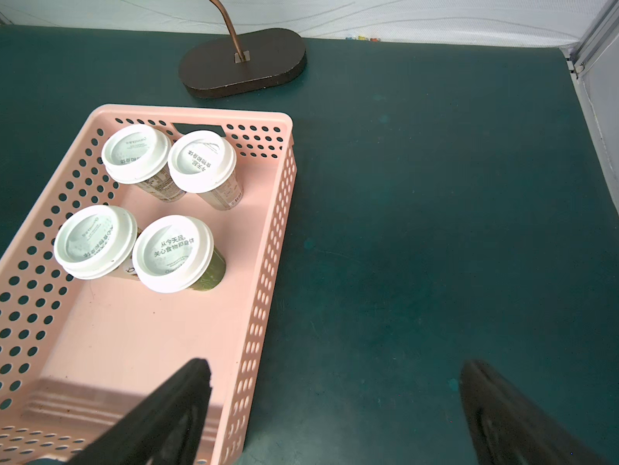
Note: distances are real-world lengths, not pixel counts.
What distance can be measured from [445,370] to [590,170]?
33.1cm

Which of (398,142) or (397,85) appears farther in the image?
(397,85)

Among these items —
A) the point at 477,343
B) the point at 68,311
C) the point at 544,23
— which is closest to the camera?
the point at 477,343

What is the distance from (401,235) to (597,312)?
0.22m

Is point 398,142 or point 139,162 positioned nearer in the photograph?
point 139,162

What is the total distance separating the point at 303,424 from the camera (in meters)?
0.26

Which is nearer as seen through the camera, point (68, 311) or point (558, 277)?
point (558, 277)

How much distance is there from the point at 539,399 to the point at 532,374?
21 millimetres

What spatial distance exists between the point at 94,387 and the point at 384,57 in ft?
1.95

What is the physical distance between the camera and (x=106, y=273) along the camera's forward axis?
10.94 inches

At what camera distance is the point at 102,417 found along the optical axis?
0.29 meters

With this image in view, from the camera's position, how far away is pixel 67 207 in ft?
1.04

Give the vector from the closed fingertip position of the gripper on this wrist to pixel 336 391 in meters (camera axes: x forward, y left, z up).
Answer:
(0.171, -0.021, -0.102)

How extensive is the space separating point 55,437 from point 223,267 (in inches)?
8.03

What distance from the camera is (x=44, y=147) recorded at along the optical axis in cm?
45.9

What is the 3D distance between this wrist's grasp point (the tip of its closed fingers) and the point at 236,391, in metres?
0.16

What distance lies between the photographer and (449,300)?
286 millimetres

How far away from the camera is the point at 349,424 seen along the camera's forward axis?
10.05 inches

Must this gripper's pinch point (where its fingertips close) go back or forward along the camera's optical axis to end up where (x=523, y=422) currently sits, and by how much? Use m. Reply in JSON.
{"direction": "back", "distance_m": 0.034}

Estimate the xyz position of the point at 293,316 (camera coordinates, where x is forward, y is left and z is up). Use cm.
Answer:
(30.1, 1.6, -8.8)

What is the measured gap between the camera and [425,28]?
441 mm

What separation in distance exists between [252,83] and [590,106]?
21.74 inches

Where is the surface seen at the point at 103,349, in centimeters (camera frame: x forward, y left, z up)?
(31.4, 22.7, -12.1)

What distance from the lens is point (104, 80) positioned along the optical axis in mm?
514

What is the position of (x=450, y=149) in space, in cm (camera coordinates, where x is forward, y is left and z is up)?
(36.3, -20.7, 11.3)

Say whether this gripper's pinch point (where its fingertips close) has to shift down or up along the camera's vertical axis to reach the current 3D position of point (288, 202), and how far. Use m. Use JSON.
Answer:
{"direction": "up", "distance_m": 0.085}

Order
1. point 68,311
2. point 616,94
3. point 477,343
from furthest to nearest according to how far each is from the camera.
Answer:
point 616,94 → point 68,311 → point 477,343
